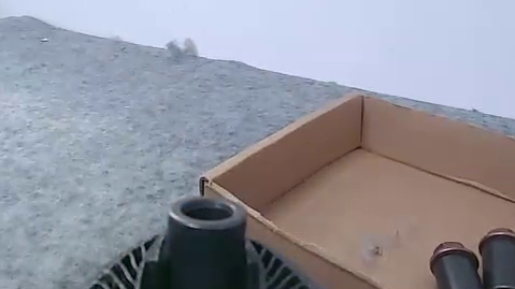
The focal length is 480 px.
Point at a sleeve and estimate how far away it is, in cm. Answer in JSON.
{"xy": [203, 286], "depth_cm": 11.0}
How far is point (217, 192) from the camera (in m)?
0.22
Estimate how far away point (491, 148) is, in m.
0.29
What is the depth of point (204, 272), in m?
0.11
